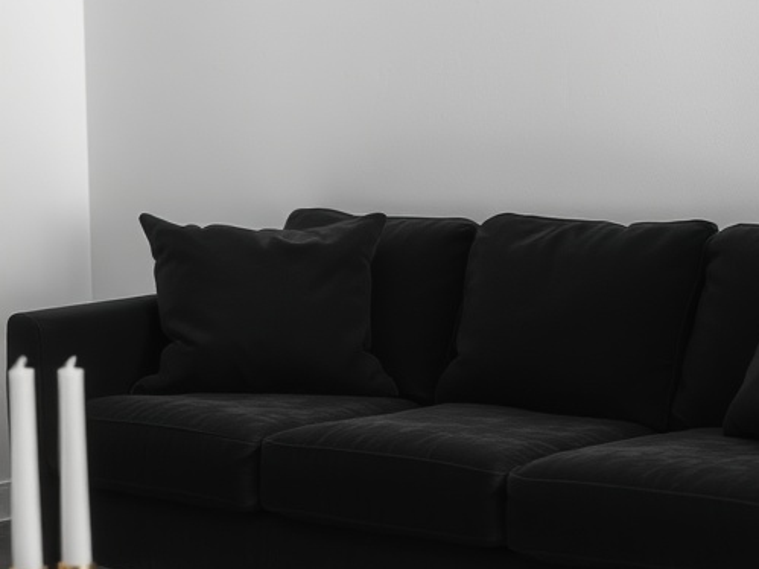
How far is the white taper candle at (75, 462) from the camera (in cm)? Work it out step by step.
Edge pixels: (72, 358), (76, 567)
Physical span ≈ 21.2 cm
Span in the image = √((76 − 72)² + (567 − 358)²) = 209 px
Focal length ≈ 1730 px
Depth = focal length × physical span / span in the image = 1730 × 21.2 / 209 = 175.5 cm
